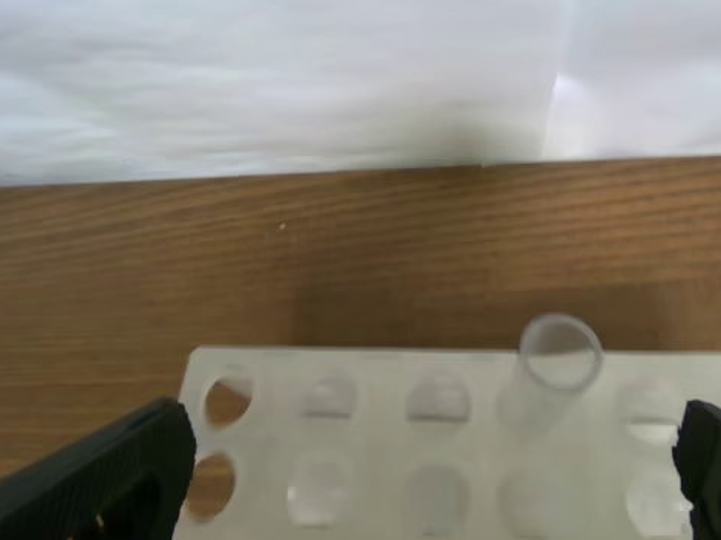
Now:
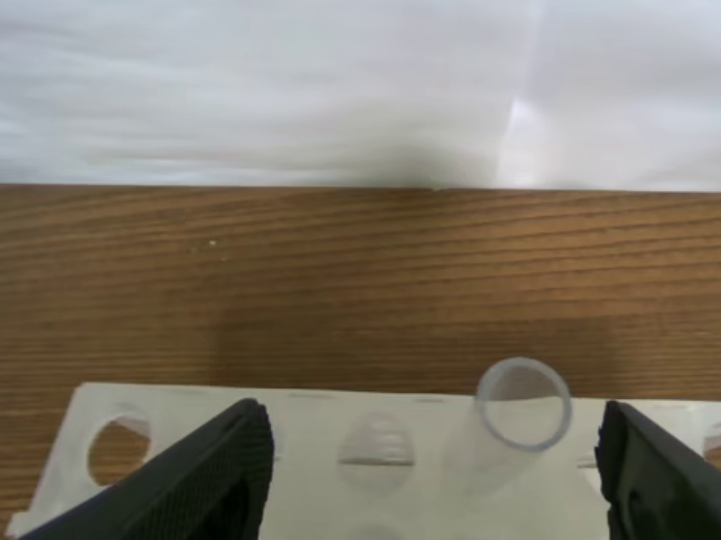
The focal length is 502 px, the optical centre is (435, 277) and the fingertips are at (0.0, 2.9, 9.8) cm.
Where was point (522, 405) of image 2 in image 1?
[564, 359]
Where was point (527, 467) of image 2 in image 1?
[568, 410]
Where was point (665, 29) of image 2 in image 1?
out of view
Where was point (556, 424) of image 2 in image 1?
[589, 369]
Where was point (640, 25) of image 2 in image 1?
out of view
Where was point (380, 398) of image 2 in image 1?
[440, 357]
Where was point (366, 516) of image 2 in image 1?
[431, 458]
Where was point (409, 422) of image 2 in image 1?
[465, 377]
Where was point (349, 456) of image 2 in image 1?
[415, 407]
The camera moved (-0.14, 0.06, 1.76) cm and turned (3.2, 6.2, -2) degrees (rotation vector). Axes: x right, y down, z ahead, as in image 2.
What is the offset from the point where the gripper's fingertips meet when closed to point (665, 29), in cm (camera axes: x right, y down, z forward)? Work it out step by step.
Same point in image 1: out of view, so can't triangulate
Estimated depth ≈ 20.1 cm
Right of the camera ≈ 9.3 cm
Down from the camera ≈ -10.1 cm
From the fingertips = (right, down, depth) − fingertips = (9.3, -10.1, 20.1) − (0.0, 2.9, 9.8) = (9.3, -13.0, 10.3) cm
Between the fingers? no
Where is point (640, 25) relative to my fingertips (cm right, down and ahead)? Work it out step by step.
Same point in image 1: out of view, so can't triangulate
Estimated depth ≈ 20.0 cm
Right of the camera ≈ 8.3 cm
Down from the camera ≈ -10.2 cm
From the fingertips = (right, down, depth) − fingertips = (8.3, -10.2, 20.0) − (0.0, 2.9, 9.8) = (8.3, -13.1, 10.2) cm
Between the fingers? no
